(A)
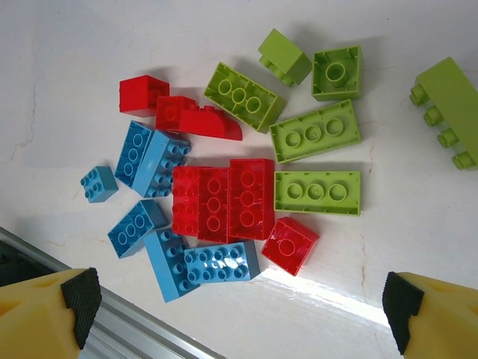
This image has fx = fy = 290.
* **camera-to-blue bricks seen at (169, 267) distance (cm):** 26
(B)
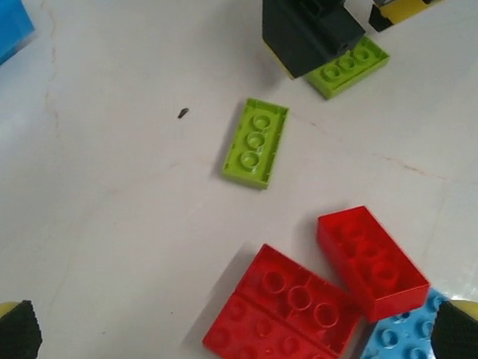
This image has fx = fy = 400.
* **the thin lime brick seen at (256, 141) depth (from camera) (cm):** 28
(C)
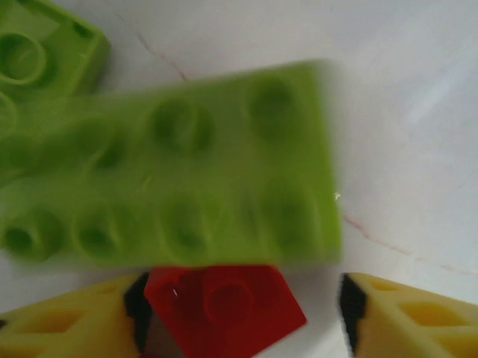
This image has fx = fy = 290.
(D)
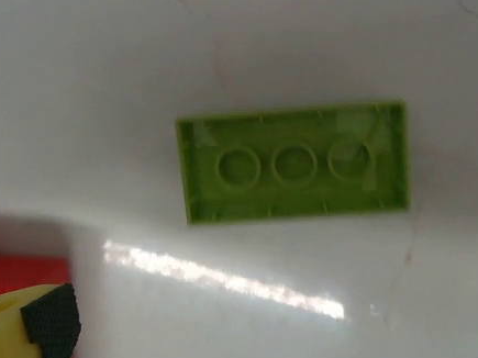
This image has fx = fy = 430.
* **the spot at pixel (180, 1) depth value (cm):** 13
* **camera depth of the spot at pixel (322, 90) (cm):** 13
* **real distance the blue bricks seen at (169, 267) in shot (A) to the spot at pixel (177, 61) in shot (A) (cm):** 20
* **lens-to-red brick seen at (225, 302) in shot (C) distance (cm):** 8
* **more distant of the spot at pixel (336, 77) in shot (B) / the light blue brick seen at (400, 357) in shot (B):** spot at pixel (336, 77) in shot (B)
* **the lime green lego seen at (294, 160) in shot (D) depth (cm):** 12
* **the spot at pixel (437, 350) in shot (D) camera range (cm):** 14
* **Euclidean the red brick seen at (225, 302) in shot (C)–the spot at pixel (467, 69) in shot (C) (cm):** 11
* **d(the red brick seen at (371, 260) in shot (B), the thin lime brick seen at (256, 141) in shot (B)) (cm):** 11
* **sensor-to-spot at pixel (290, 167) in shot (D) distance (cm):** 13
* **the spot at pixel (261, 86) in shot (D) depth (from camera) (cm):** 13
